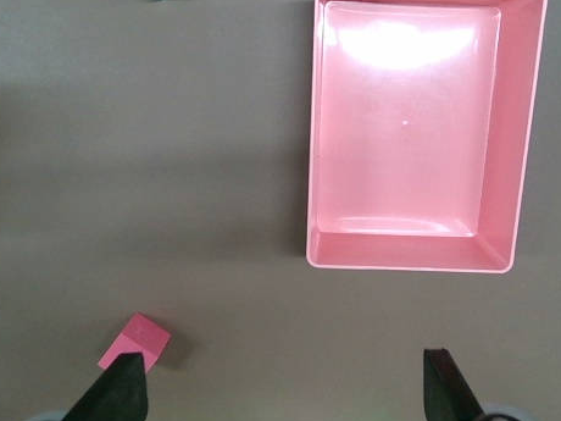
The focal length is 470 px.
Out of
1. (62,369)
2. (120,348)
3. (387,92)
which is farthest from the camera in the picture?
(62,369)

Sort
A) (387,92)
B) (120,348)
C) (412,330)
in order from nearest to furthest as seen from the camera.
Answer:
(387,92) → (120,348) → (412,330)

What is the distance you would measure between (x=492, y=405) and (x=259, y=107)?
0.549 meters

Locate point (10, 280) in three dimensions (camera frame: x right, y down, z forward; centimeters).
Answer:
(-38.0, 9.7, 69.8)

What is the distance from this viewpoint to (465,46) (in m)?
0.563

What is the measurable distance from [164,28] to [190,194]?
215mm

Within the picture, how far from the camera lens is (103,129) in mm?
631

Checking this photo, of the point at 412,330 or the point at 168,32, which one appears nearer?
the point at 168,32

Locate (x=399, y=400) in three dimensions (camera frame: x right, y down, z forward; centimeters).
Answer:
(17.7, 28.3, 70.4)

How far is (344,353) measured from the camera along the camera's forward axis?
689 millimetres

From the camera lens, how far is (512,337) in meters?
0.664

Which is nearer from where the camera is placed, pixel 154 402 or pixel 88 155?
pixel 88 155

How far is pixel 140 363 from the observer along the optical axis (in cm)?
15.4

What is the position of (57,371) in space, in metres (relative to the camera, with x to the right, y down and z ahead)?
(-0.327, 0.237, 0.732)

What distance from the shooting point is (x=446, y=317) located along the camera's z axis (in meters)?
0.664

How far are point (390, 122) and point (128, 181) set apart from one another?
356 millimetres

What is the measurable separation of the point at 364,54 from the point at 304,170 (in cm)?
16.7

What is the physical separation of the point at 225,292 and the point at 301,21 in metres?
0.379

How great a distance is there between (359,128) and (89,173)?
1.193ft

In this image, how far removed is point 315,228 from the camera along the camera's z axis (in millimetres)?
618

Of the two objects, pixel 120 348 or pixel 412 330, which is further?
pixel 412 330

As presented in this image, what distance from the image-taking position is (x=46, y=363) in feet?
2.393

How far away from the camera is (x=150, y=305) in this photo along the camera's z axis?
69.2 cm
